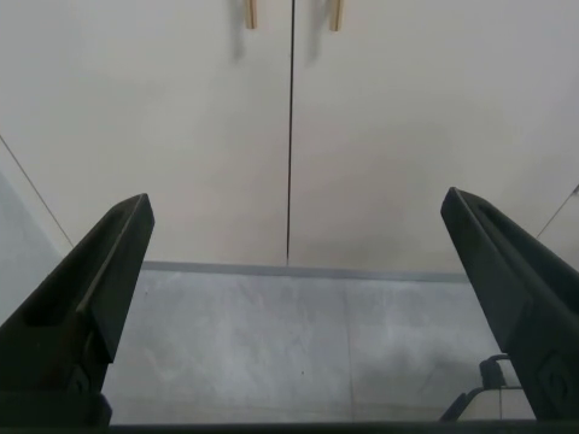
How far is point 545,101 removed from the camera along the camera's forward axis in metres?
0.46

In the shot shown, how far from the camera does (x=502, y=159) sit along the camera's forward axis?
0.53 m

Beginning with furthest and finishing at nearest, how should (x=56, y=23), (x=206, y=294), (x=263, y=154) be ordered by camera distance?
(x=206, y=294) > (x=263, y=154) > (x=56, y=23)

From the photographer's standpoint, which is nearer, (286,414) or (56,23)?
(56,23)

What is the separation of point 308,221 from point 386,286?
290mm

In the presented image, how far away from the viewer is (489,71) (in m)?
0.43

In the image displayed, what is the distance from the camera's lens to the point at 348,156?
519 mm

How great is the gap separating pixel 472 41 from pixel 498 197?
10.12 inches

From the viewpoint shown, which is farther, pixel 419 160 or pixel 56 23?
pixel 419 160

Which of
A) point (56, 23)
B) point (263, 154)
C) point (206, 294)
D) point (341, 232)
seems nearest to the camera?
point (56, 23)

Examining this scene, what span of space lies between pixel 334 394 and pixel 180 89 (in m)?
0.54

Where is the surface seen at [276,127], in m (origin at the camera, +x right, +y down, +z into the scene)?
(-0.016, -0.110, 0.483)

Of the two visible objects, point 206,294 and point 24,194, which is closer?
point 24,194

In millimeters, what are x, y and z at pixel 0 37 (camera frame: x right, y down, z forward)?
(-301, -187, 394)

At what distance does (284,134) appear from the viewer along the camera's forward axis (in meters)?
0.49

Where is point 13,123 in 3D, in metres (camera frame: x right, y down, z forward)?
(-0.345, -0.117, 0.474)

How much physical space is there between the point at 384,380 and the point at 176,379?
1.176 feet

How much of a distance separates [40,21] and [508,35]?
1.536 ft

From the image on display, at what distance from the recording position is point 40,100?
0.45 m

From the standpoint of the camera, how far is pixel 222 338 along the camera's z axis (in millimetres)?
725

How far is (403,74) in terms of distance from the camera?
1.415 ft

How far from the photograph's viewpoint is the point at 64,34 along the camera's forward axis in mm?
393

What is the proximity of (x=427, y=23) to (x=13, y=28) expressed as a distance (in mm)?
416
